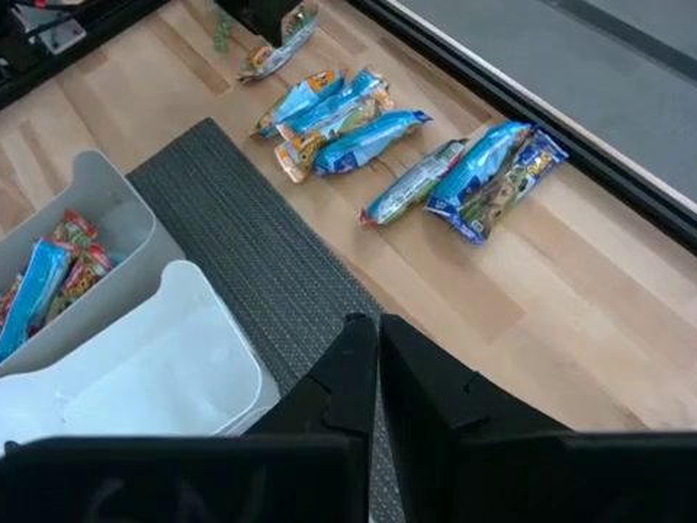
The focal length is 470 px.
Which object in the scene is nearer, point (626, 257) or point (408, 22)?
point (626, 257)

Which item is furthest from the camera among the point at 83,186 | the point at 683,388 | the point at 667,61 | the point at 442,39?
the point at 667,61

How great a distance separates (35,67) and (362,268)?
518 millimetres

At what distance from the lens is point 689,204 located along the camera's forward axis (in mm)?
414

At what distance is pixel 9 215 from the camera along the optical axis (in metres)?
0.526

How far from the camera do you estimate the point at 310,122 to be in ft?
1.606

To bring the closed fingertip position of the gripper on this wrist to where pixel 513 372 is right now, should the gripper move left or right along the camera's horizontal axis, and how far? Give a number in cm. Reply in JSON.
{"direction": "right", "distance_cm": 12.4}

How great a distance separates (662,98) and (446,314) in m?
1.467

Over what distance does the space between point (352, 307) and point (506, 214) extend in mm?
164

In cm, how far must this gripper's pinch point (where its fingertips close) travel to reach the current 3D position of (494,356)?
30.9

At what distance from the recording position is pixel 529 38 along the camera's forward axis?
5.309 ft

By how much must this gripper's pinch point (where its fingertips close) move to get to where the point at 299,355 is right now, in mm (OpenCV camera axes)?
(-51, 64, 305)

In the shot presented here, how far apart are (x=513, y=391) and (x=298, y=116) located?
0.337 m

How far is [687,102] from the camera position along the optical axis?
4.701 ft

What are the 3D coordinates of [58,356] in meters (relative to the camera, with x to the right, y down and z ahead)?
(-0.244, 0.080, 0.392)

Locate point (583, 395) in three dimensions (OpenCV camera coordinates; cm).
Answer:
(18.2, 10.4, 37.0)

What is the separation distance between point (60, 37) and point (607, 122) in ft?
4.713

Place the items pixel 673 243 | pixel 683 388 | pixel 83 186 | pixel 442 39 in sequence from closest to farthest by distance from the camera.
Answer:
pixel 683 388 < pixel 673 243 < pixel 83 186 < pixel 442 39

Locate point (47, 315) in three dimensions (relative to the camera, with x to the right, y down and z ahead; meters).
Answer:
(-0.272, 0.049, 0.419)

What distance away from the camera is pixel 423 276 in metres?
0.429

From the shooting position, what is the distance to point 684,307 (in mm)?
385

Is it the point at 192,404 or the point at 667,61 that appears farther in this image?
the point at 667,61

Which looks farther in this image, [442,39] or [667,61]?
[667,61]

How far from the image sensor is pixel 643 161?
1363 mm

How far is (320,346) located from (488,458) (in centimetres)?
36.9

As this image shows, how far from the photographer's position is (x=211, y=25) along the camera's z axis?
60.9cm

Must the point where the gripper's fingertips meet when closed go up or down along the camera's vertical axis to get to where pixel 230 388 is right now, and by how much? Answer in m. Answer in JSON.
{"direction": "down", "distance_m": 0.091}
